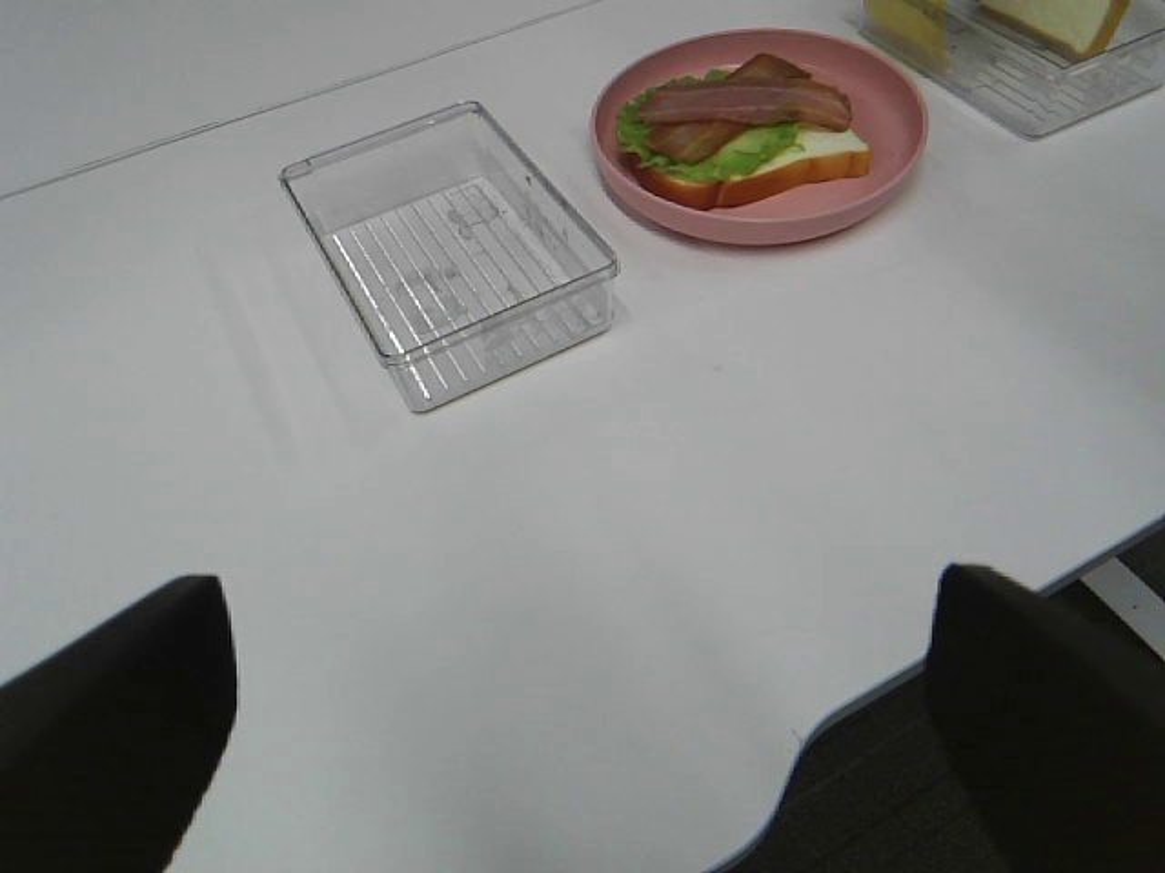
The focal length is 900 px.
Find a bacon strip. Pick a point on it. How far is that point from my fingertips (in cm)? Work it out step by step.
Where the fingertips would meet: pixel (578, 632), depth ≈ 12.1 cm
Bacon strip: pixel (810, 100), depth ≈ 56.8 cm
Forward = object depth - fingertip depth = 56.8 - 12.1 = 44.7 cm
Right of the fingertips ≈ 14.5 cm
Down from the fingertips ≈ -21.8 cm
Total distance = sqrt(forward^2 + right^2 + down^2) = sqrt(44.7^2 + 14.5^2 + (-21.8)^2) = 51.8 cm
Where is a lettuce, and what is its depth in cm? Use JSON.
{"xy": [767, 140], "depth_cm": 55.4}
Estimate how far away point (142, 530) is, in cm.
43.7
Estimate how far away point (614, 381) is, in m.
0.476
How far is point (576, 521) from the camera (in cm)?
42.0
